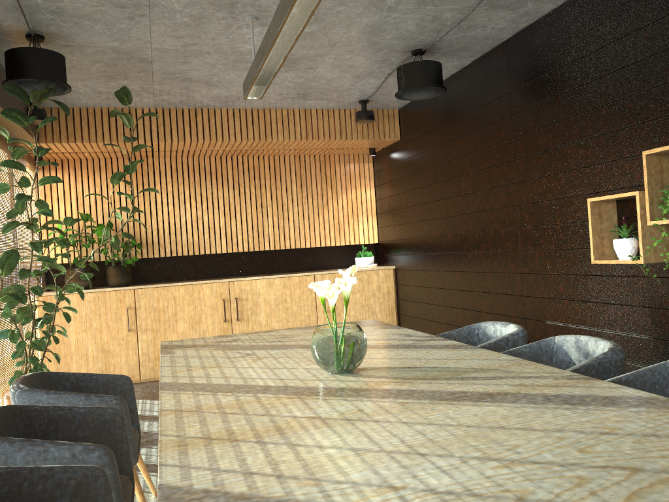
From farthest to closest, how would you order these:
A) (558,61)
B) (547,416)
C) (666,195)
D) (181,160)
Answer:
(181,160) → (558,61) → (666,195) → (547,416)

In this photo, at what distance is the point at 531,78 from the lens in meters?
5.29

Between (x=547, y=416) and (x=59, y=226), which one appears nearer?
(x=547, y=416)

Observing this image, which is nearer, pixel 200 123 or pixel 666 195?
pixel 666 195

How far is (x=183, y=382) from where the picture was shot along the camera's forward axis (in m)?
2.99

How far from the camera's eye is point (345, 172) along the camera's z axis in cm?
917

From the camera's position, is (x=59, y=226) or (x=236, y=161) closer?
(x=59, y=226)

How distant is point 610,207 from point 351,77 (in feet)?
10.8

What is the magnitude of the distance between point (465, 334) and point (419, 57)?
287 cm

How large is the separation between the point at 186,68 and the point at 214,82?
543mm

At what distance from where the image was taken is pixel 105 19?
14.9 ft

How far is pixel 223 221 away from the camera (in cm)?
858

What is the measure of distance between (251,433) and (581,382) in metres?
1.40

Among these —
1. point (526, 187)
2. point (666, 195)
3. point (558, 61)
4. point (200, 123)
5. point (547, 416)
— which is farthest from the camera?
point (200, 123)

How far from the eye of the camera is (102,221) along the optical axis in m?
8.12

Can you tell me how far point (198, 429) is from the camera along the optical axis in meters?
2.15

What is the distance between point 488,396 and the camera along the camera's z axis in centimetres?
233

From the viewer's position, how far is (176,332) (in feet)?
25.5

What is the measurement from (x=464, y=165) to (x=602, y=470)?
5296 mm

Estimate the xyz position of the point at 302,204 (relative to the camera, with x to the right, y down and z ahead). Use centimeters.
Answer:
(-50, -72, 892)

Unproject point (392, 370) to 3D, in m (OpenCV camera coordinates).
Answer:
(0.30, 0.61, 2.94)

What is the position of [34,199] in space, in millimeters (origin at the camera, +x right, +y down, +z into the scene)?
(-3945, -683, 7614)

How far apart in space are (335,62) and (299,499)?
5.18 meters
